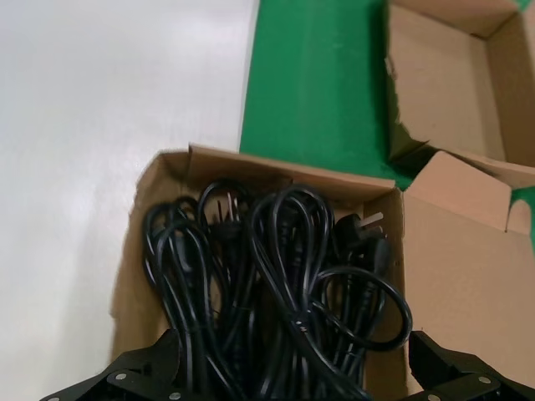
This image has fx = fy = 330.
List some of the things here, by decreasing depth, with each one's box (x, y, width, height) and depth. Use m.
brown cardboard box: [387, 0, 148, 170]; 0.434 m
brown cardboard box: [112, 146, 423, 254]; 0.316 m
black power cable: [144, 180, 268, 220]; 0.232 m

